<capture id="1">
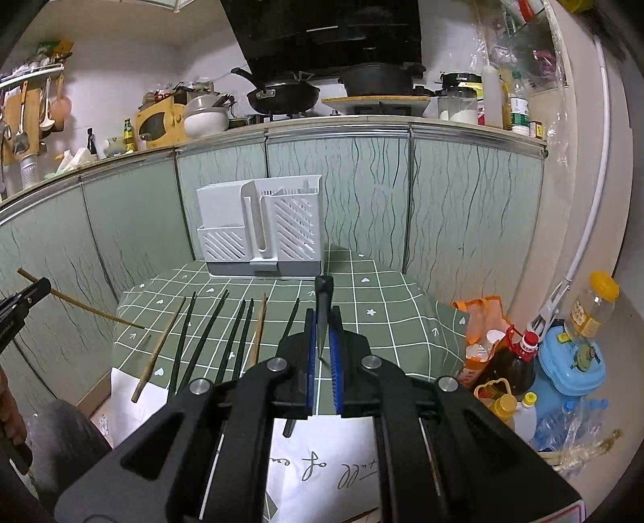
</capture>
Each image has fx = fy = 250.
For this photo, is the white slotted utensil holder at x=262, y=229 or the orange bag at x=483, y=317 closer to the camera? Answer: the white slotted utensil holder
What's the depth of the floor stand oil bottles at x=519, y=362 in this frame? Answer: ~15.8 inches
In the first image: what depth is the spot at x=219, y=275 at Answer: ~18.9 inches
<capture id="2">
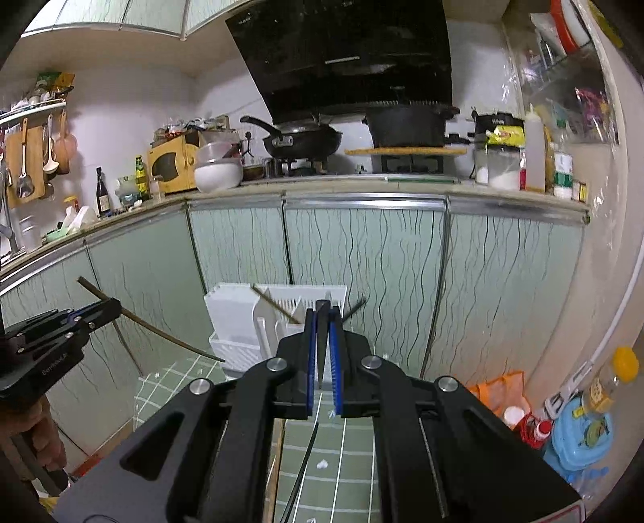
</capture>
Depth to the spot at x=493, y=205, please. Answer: ~18.4 inches
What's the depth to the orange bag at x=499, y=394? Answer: ~19.1 inches
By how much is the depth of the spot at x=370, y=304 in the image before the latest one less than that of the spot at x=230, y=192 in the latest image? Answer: 14.6 inches
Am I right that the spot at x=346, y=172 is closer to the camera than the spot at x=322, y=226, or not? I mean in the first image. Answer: no
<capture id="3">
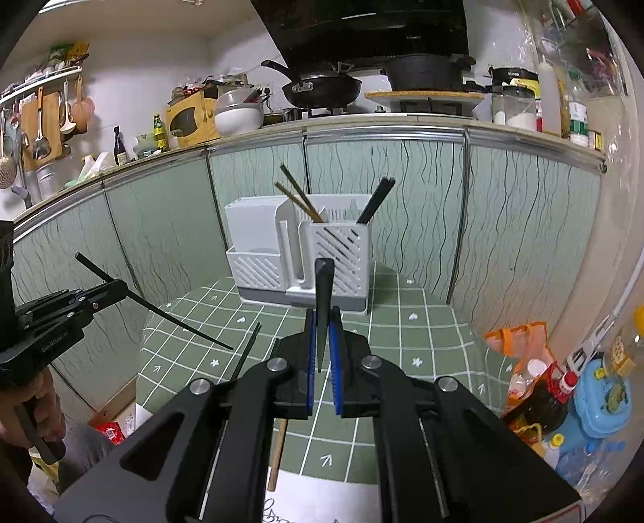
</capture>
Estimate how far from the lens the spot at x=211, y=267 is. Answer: ~39.3 inches
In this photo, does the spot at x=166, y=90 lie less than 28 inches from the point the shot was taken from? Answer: no
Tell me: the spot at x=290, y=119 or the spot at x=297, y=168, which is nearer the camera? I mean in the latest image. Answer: the spot at x=297, y=168
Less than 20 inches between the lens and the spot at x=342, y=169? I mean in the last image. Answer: no
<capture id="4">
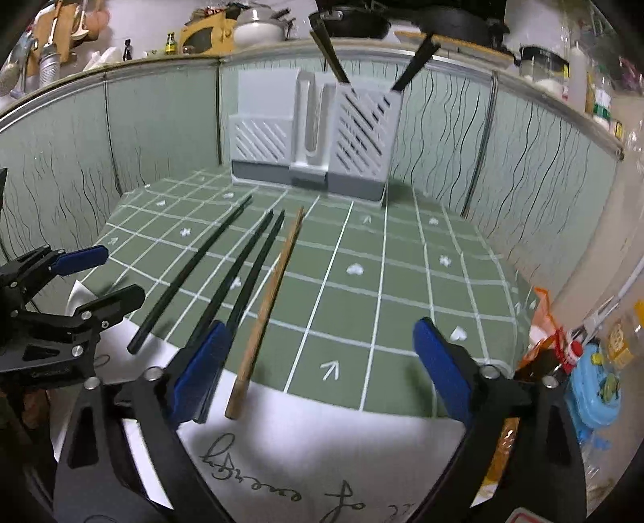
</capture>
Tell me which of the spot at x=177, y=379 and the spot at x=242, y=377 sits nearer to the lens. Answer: the spot at x=177, y=379
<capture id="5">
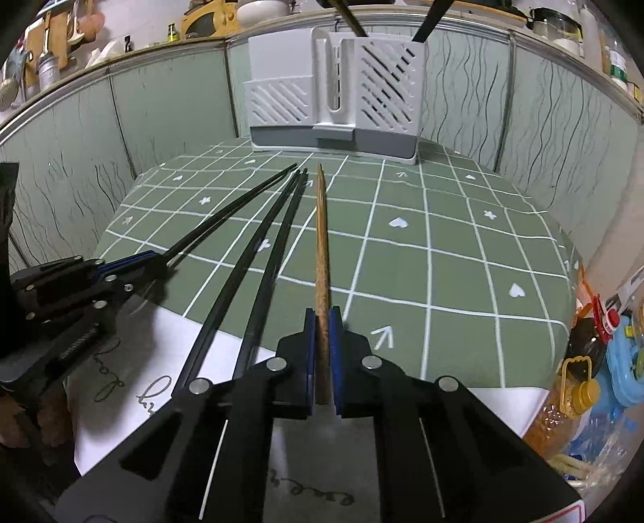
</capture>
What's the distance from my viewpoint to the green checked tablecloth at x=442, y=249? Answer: ~6.7 inches
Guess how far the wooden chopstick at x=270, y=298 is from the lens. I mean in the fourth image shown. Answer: ~7.4 inches
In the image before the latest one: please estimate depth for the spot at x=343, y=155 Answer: ~11.9 inches
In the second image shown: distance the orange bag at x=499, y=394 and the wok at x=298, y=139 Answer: ~41.6 inches
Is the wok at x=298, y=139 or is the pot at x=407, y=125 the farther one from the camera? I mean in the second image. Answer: the wok
